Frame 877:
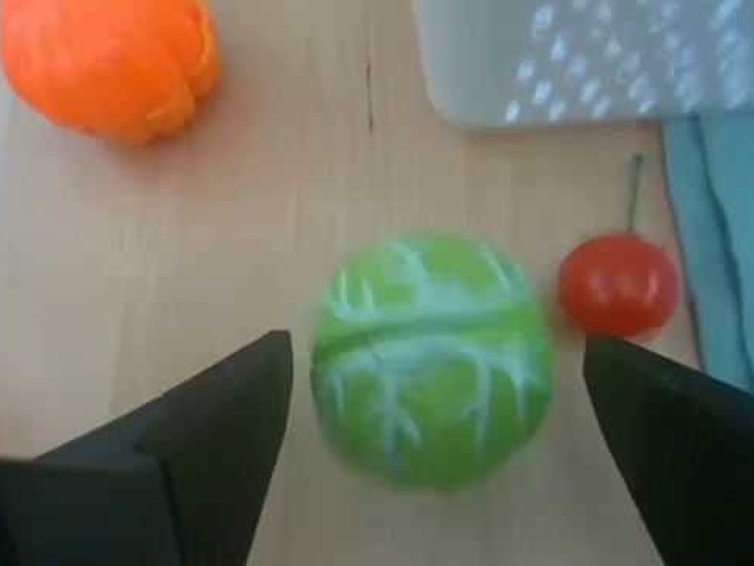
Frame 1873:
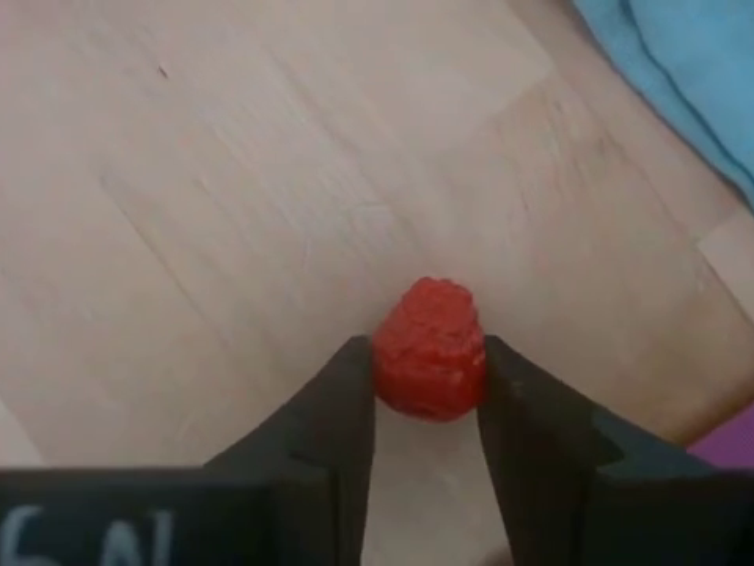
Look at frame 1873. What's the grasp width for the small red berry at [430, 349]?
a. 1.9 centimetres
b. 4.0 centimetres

a

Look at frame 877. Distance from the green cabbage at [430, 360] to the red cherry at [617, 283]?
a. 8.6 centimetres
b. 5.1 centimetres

b

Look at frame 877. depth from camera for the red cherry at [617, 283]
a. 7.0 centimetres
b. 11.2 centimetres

b

